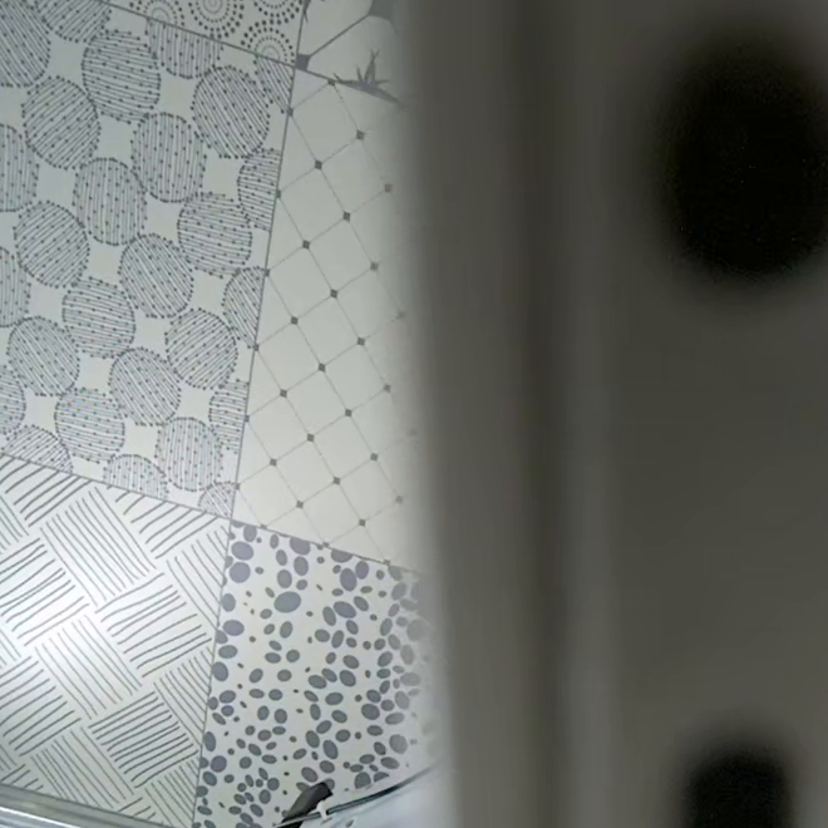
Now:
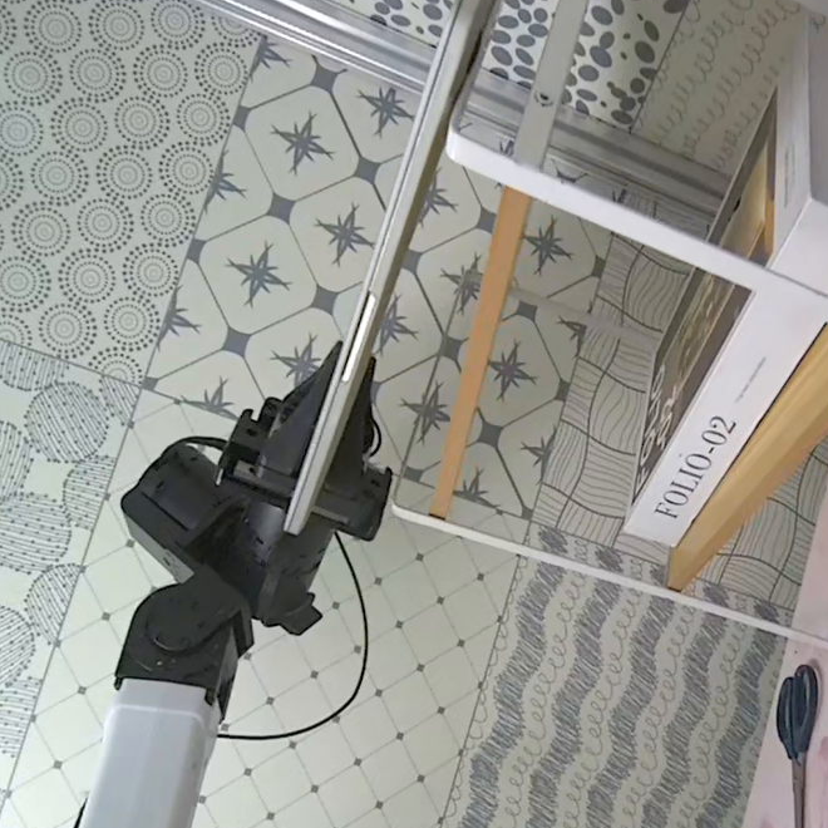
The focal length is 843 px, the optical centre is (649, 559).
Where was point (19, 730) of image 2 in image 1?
[237, 429]
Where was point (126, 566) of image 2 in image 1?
[305, 268]
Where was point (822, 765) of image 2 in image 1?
out of view
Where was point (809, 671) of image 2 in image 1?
out of view
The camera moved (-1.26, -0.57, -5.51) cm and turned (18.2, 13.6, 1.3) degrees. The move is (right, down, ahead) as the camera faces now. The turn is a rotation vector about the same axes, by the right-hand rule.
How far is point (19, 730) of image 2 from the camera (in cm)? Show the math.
Match in image 1: (237, 429)
Lens distortion: small, but non-square pixels can throw off triangulation
Estimated depth ≈ 67.5 cm
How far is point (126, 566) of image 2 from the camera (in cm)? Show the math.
Match in image 1: (305, 268)
Lens distortion: small, but non-square pixels can throw off triangulation
Estimated depth ≈ 69.5 cm
